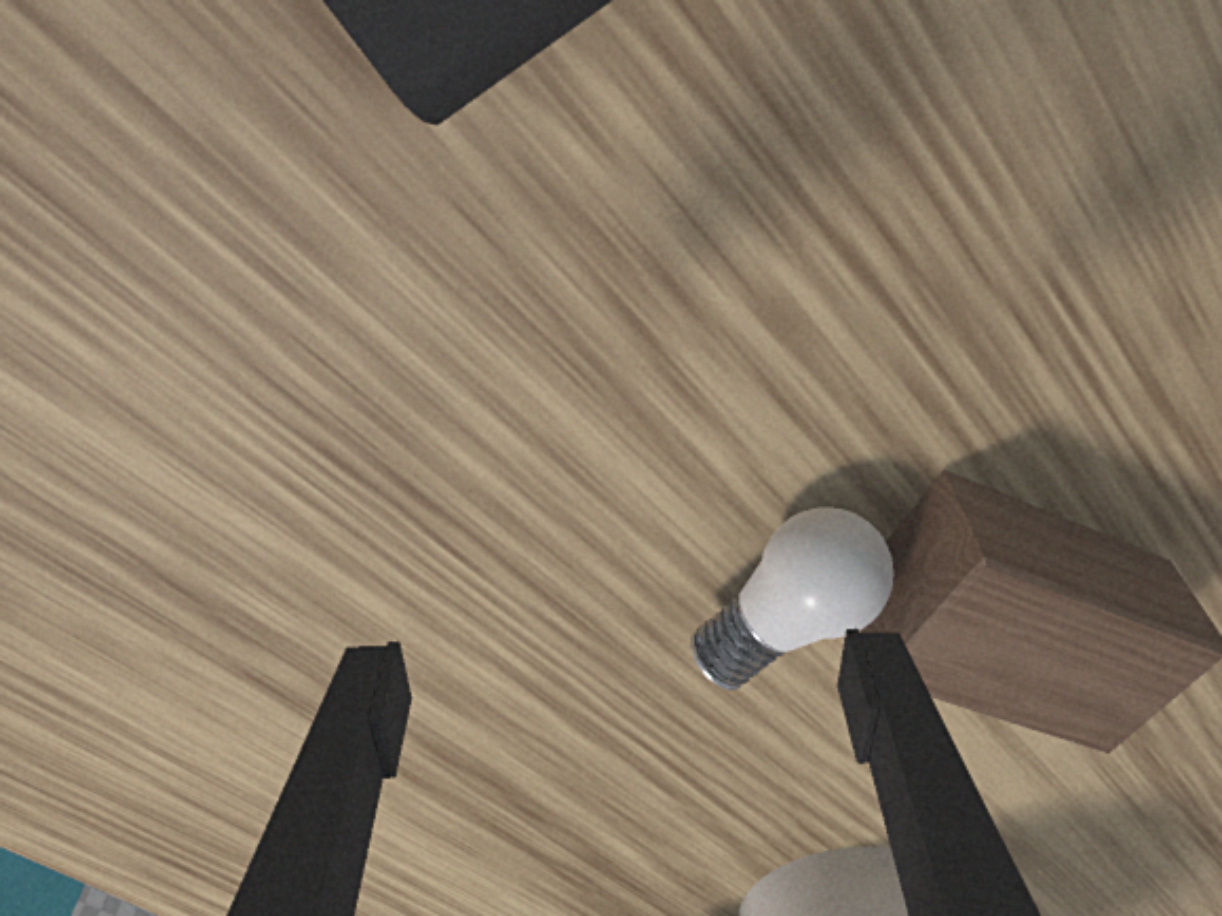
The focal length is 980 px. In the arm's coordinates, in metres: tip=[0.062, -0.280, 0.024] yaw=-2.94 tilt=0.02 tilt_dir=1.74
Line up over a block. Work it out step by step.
Block: at (1041, 617)
Going straight down, the gripper lands at: (618, 385)
Gap right in the picture ~ 0.084 m
Gap up in the picture ~ -0.037 m
Picture right, in the arm's axes = (cos(yaw), sin(yaw)) = (cos(-2.94), sin(-2.94)) = (-0.980, -0.200)
Picture up, in the arm's axes = (-sin(yaw), cos(yaw)) = (0.200, -0.980)
Move = gap right * picture right + gap up * picture up = 0.084 * (-0.980, -0.200) + (-0.037) * (0.200, -0.980) = (-0.090, 0.019) m
Goal = tip + move = (0.062, -0.280) + (-0.090, 0.019) = (-0.028, -0.261) m
Length of the move = sqrt((-0.090)**2 + 0.019**2) = 0.092 m
Lined up to begin with (within 0.02 m)? 0.092 >= 0.02, so no
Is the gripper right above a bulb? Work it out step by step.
Bulb: at (798, 596)
Going straight down, the gripper lands at: (618, 385)
Gap right in the picture ~ 0.036 m
Gap up in the picture ~ -0.035 m
Picture right, in the arm's axes = (cos(yaw), sin(yaw)) = (cos(-2.94), sin(-2.94)) = (-0.980, -0.200)
Picture up, in the arm's axes = (-sin(yaw), cos(yaw)) = (0.200, -0.980)
Move = gap right * picture right + gap up * picture up = 0.036 * (-0.980, -0.200) + (-0.035) * (0.200, -0.980) = (-0.042, 0.027) m
Goal = tip + move = (0.062, -0.280) + (-0.042, 0.027) = (0.020, -0.253) m
Length of the move = sqrt((-0.042)**2 + 0.027**2) = 0.050 m
Lined up (within 0.02 m)? 0.050 >= 0.02, so no
